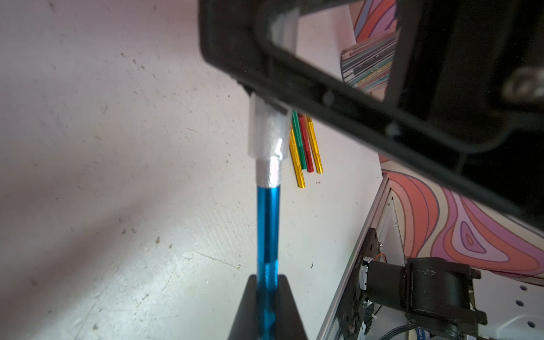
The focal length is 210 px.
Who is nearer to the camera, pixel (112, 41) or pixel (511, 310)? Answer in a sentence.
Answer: Of pixel (112, 41) and pixel (511, 310), the lower depth value goes to pixel (112, 41).
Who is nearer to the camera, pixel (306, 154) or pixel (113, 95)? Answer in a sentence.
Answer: Of pixel (306, 154) and pixel (113, 95), the lower depth value goes to pixel (113, 95).
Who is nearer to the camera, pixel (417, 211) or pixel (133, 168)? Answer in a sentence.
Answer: Of pixel (417, 211) and pixel (133, 168), the lower depth value goes to pixel (133, 168).
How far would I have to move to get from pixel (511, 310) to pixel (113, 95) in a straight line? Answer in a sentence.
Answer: The estimated distance from pixel (113, 95) to pixel (511, 310) is 16.7 inches.
